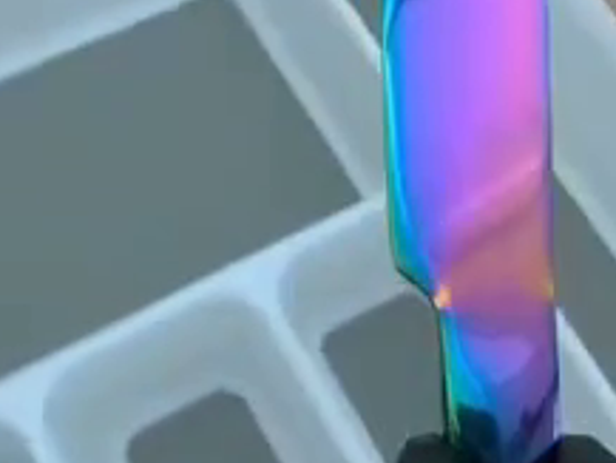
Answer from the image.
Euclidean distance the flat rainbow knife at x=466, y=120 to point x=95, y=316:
19.0 cm
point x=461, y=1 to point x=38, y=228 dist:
20.6 cm
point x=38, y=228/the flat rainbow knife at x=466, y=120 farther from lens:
point x=38, y=228
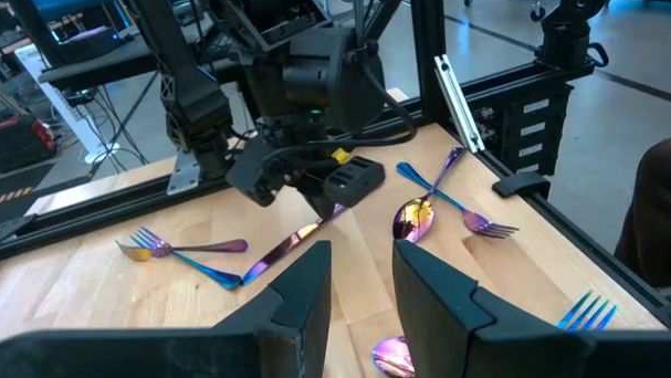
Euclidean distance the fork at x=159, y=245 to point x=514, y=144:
59.0 cm
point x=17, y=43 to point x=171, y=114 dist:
438.4 cm
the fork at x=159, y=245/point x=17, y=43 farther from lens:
point x=17, y=43
